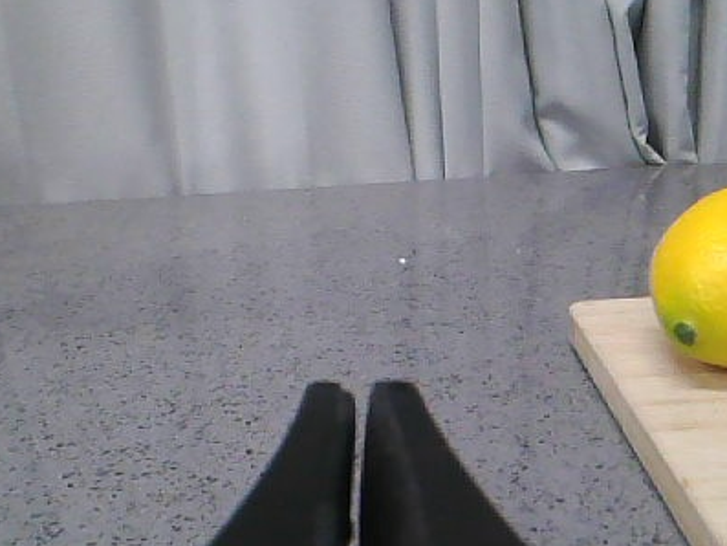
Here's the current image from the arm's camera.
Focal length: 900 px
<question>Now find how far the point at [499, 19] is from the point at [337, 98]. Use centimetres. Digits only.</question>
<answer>14.3</answer>
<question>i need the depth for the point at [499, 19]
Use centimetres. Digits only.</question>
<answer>69.8</answer>
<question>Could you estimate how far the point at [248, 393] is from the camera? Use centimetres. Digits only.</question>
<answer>40.6</answer>
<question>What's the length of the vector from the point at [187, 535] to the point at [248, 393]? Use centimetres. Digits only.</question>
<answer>10.1</answer>
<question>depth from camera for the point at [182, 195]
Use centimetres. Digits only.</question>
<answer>74.9</answer>
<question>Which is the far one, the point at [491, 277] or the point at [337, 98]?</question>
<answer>point at [337, 98]</answer>
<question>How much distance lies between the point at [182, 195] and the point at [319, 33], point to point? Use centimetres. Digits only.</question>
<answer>17.6</answer>
